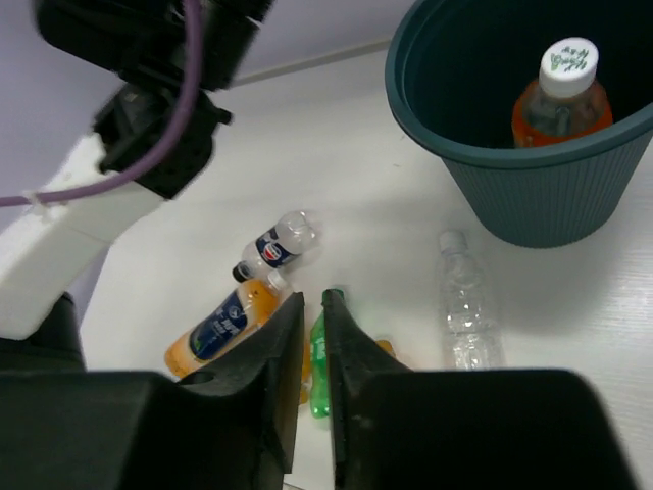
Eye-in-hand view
### The spot at pixel (192, 271) or the spot at pixel (86, 157), which one's closer?
The spot at pixel (86, 157), I think.

### Estimate depth: the spot at pixel (410, 315). Answer in cm.
That's 51.0 centimetres.

### Verify: the spot at pixel (236, 109) has smaller depth from the camera than the spot at pixel (84, 469). True or false?
False

